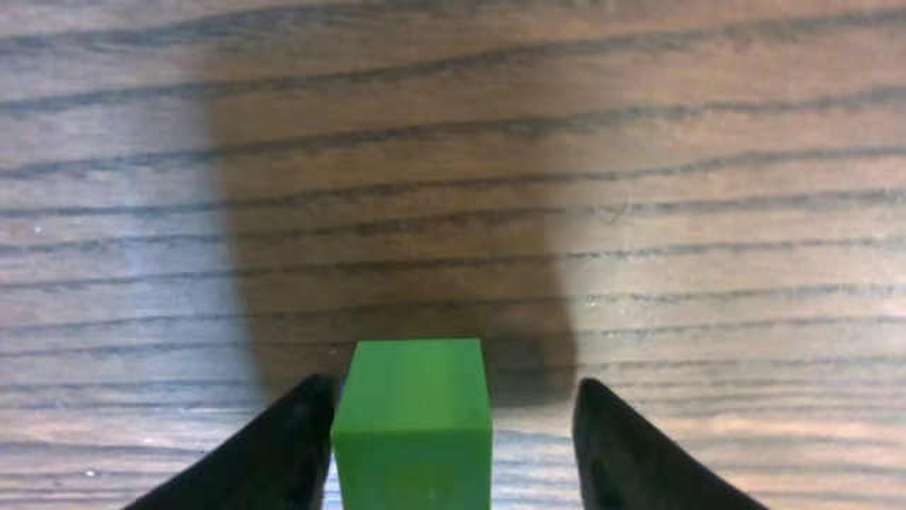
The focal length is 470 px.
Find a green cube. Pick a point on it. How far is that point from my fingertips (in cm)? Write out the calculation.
Where the fingertips would meet: pixel (452, 402), depth ≈ 9.9 cm
Green cube: pixel (412, 420), depth ≈ 7.3 cm
Ahead = object depth − fingertip depth = 7.3 − 9.9 = -2.6 cm
Right of the fingertips ≈ -0.6 cm
Down from the fingertips ≈ -0.5 cm
Distance = √(ahead² + right² + down²) = √((-2.6)² + (-0.6)² + (-0.5)²) = 2.7 cm
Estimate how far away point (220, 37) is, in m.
0.080
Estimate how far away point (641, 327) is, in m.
0.102
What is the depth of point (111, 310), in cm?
9.7
